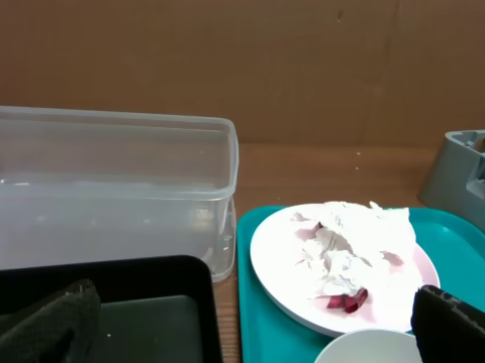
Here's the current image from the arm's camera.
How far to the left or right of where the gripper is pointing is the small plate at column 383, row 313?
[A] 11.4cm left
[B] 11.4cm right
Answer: B
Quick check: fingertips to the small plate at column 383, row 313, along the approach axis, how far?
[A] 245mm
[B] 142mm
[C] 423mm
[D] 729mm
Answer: B
